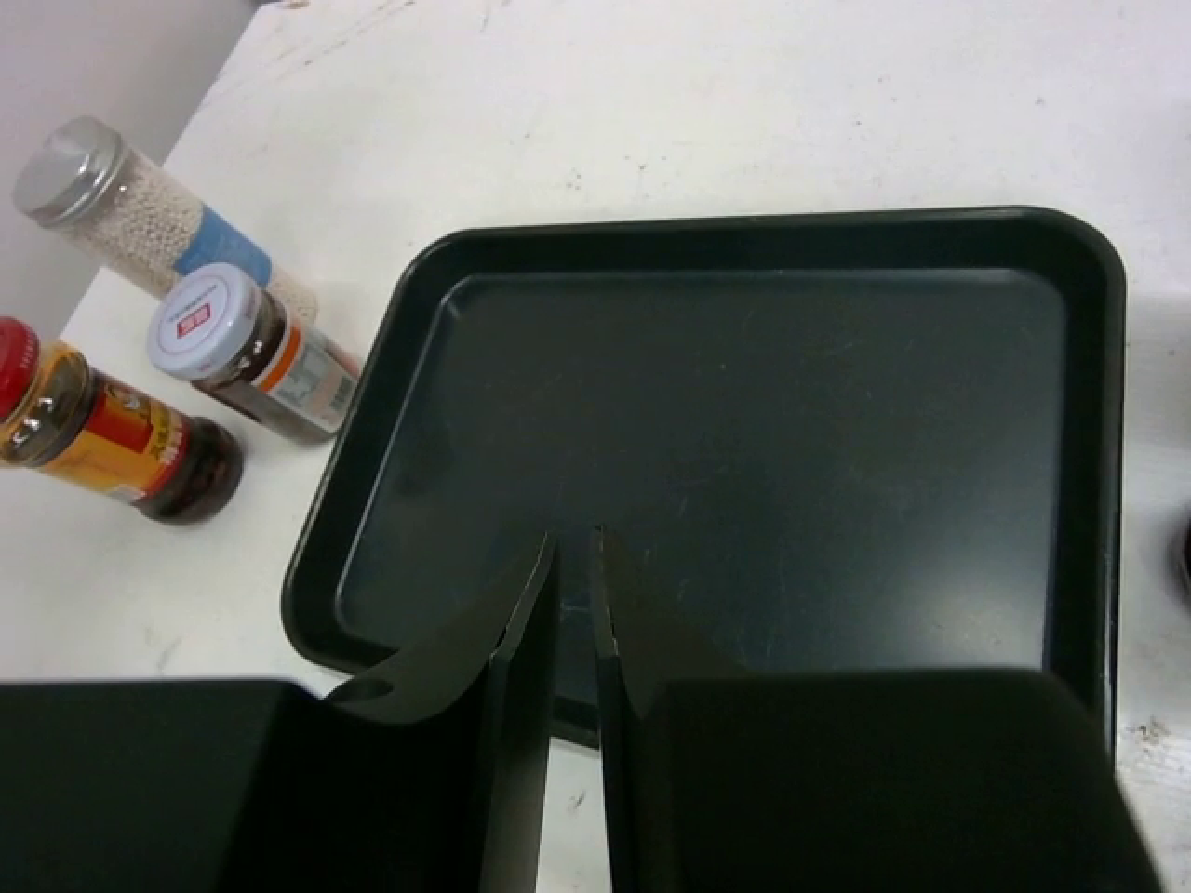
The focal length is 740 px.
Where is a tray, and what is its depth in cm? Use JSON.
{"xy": [842, 423], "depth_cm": 30.9}
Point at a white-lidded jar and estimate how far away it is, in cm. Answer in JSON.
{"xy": [88, 186], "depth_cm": 34.3}
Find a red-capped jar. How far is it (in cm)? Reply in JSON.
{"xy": [77, 426], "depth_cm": 34.9}
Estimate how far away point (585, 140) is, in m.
0.437
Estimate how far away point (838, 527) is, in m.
0.293
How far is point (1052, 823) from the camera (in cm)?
3.0
